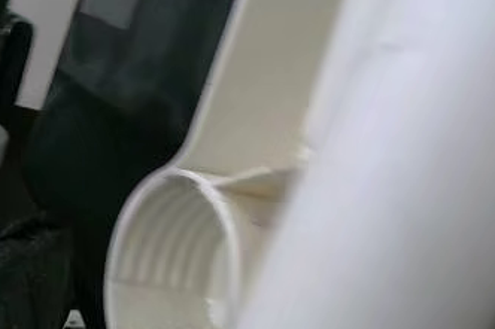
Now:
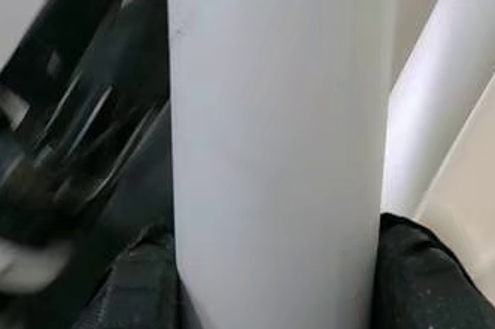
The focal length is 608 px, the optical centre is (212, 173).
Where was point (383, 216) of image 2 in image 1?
on the gripper
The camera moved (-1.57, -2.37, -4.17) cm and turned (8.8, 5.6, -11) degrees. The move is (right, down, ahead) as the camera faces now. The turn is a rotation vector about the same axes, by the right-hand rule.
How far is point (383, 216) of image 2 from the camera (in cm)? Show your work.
Same point in image 1: it moves with the camera, so can't triangulate
Estimated depth ≈ 9.1 cm
